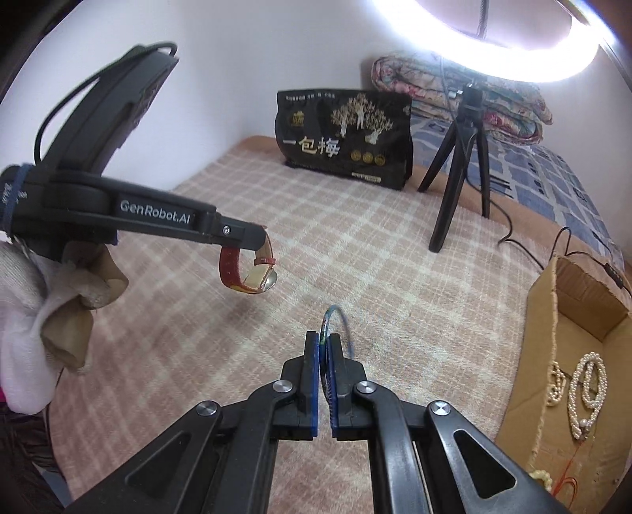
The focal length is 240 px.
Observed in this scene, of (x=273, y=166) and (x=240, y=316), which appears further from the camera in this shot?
(x=273, y=166)

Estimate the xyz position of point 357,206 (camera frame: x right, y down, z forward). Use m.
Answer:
(0.053, -0.093, 0.319)

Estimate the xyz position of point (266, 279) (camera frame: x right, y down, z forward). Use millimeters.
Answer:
(-41, 4, 194)

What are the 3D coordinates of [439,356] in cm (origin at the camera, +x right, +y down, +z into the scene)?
(10.1, 6.8, 17.7)

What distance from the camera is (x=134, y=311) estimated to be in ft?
0.752

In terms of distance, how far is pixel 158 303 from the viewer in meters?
0.234

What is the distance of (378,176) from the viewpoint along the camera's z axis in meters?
0.340

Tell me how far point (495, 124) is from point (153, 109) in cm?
106.2

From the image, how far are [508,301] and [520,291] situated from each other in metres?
0.030

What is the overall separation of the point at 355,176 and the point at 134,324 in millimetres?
372

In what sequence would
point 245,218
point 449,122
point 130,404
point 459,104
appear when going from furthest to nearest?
point 449,122 → point 245,218 → point 459,104 → point 130,404

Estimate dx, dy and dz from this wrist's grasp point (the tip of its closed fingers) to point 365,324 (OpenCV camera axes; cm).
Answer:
(4.0, 0.6, 7.5)

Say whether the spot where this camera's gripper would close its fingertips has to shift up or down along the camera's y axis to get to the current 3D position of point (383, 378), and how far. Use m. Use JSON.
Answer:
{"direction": "down", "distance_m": 0.044}

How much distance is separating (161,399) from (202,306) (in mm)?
105

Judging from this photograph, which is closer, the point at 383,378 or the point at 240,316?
the point at 383,378

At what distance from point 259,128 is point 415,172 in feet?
1.366

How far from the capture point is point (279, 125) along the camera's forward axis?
37.2 centimetres

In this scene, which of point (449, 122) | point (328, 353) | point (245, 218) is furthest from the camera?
point (449, 122)

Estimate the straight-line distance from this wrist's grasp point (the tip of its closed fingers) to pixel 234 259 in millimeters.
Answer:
78

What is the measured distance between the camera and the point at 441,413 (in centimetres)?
6.3

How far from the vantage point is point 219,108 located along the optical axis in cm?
42.1

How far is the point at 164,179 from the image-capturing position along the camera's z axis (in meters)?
0.405

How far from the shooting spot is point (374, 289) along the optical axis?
0.227 meters

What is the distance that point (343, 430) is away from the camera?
0.066 meters

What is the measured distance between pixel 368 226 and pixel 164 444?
285 mm

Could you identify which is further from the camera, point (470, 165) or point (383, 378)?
point (470, 165)

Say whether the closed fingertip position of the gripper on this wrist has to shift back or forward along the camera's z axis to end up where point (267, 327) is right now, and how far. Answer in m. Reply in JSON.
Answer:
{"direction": "forward", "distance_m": 0.082}
